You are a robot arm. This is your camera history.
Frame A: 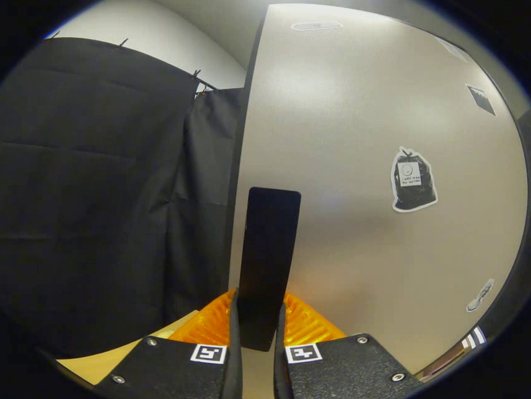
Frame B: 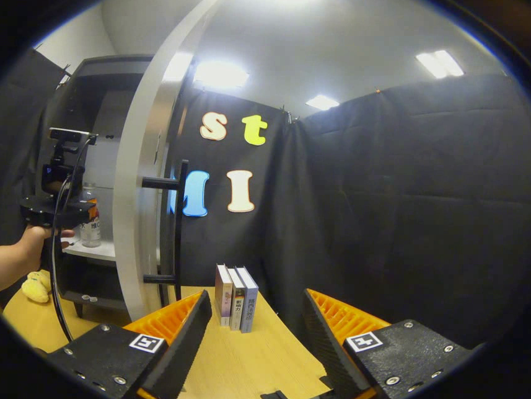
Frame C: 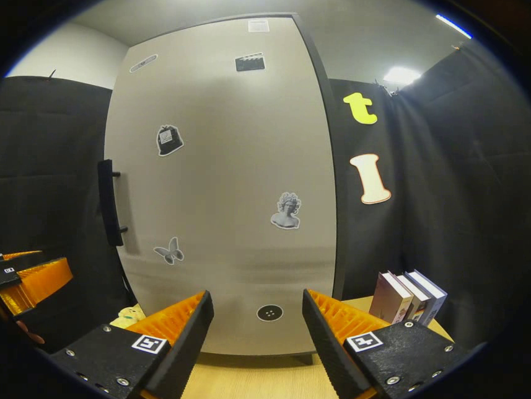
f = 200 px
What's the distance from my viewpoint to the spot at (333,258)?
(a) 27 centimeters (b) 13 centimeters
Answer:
a
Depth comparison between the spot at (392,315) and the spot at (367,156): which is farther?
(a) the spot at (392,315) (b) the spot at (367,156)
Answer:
b
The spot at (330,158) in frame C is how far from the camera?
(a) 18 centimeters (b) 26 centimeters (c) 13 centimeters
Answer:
b
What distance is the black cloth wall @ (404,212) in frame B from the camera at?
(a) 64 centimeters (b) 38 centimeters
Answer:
a
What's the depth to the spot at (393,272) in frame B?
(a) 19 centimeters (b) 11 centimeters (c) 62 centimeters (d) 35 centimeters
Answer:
c
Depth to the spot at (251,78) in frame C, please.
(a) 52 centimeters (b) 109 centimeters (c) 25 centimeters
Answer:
c
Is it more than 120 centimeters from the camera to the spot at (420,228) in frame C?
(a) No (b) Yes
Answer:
a
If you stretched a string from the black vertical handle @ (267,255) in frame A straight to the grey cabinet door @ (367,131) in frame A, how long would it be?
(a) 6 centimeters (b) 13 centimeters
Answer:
b
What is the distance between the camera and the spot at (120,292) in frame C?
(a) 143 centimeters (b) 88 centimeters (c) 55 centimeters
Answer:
c
